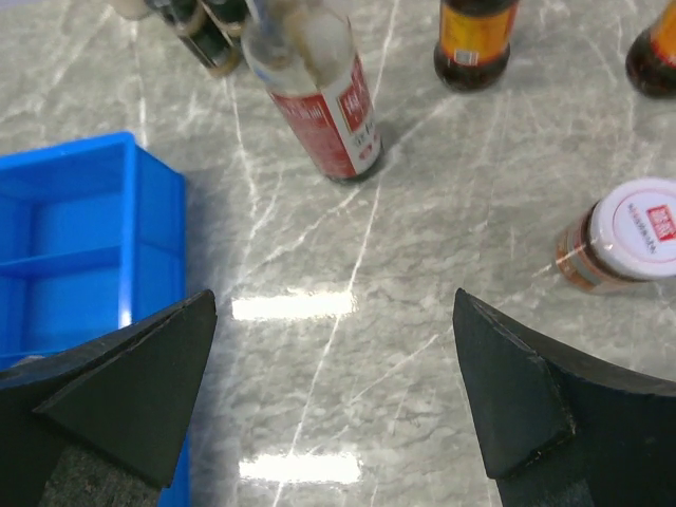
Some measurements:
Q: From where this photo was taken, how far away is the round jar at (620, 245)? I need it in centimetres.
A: 24.5 cm.
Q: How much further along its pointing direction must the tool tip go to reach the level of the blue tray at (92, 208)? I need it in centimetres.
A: 22.9 cm.
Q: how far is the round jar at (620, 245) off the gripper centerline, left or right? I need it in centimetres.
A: Right by 16.8 cm.
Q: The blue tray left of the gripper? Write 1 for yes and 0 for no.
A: 1
